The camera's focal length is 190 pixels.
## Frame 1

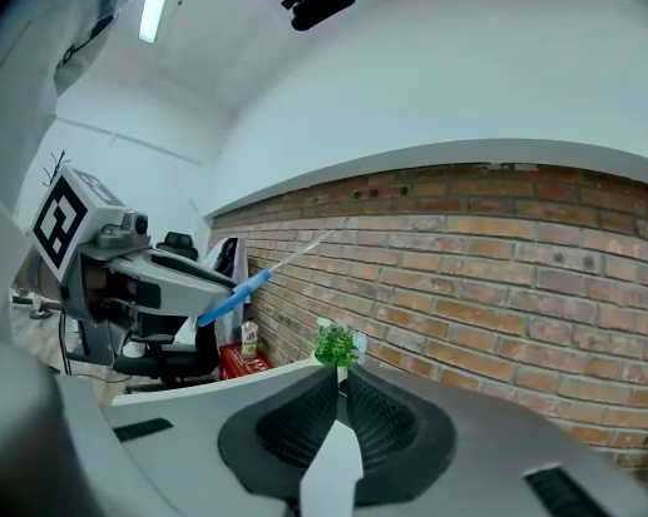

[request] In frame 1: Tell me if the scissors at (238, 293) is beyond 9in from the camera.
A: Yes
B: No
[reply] B
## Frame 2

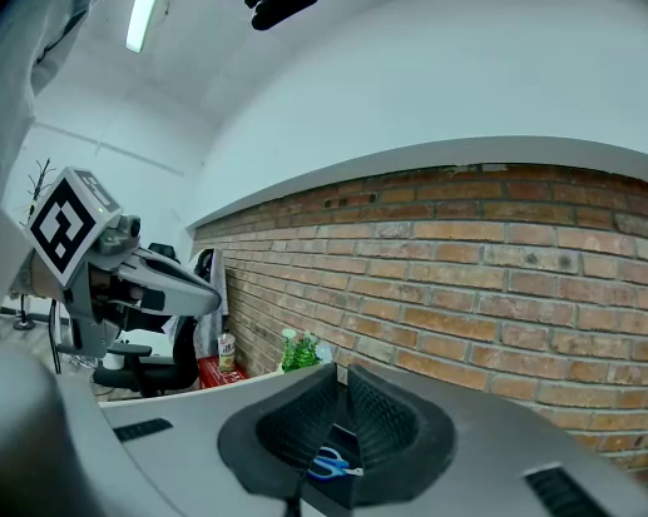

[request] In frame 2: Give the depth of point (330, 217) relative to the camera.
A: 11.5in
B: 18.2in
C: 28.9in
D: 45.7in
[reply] C
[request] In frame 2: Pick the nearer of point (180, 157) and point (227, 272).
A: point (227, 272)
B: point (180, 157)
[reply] A
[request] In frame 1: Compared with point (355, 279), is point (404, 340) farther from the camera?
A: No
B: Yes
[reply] A
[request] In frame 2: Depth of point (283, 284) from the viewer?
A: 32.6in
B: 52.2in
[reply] A
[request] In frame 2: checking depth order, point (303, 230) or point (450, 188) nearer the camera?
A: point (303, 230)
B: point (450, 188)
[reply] B
